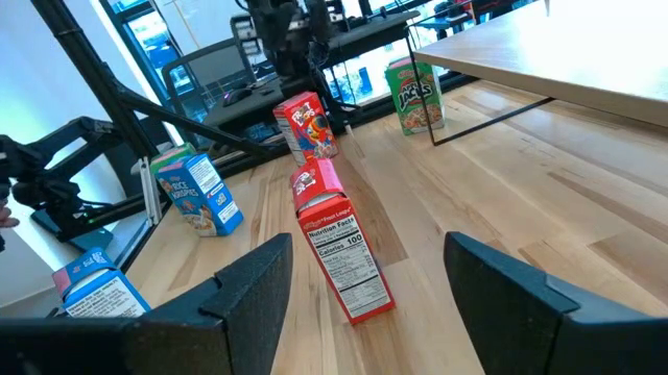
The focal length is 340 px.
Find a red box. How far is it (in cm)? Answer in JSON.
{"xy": [328, 219], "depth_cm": 23.6}
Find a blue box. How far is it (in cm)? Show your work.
Pixel: (189, 178)
Edges: (177, 159), (224, 234)
Apparent span = √((224 - 177)² + (234 - 159)²) = 89 px
Real span ≈ 12.8 cm
Depth = focal length · real span / apparent span = 340 · 12.8 / 89 = 48.9 cm
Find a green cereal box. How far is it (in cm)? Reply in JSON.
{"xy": [400, 76], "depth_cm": 55.1}
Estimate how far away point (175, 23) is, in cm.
321.3
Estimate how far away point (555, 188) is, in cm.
35.1
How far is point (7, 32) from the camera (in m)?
2.722
